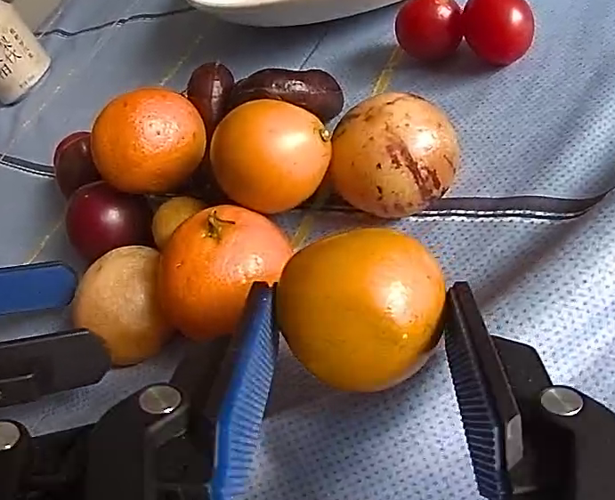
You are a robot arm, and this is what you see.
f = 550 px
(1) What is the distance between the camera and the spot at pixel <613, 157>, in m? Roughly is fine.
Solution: 0.16 m.
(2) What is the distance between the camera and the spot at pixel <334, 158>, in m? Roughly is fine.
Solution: 0.18 m.
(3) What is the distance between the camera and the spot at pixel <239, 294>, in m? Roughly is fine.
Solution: 0.16 m.
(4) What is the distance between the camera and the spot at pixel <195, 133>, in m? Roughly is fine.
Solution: 0.21 m.
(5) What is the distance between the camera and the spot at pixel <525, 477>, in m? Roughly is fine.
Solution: 0.07 m.
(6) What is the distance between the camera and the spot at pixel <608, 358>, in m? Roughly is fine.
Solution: 0.12 m.
